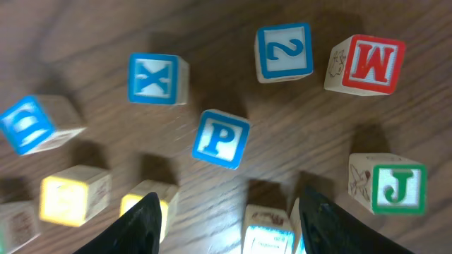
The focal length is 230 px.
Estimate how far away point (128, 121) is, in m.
0.17
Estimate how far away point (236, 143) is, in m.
0.14
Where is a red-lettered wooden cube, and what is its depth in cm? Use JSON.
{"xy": [366, 57], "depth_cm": 12.9}
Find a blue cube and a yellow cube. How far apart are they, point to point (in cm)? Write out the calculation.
Blue cube: pixel (223, 130), depth ≈ 13.9 cm
Yellow cube: pixel (75, 190), depth ≈ 15.0 cm
Offset in the image plane ≈ 10.5 cm
Depth offset = 15.0 − 13.9 = 1.1 cm
Straight-line distance = √(offset in the image plane² + depth offset²) = √(10.5² + 1.1²) = 10.6 cm
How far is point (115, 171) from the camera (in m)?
0.18
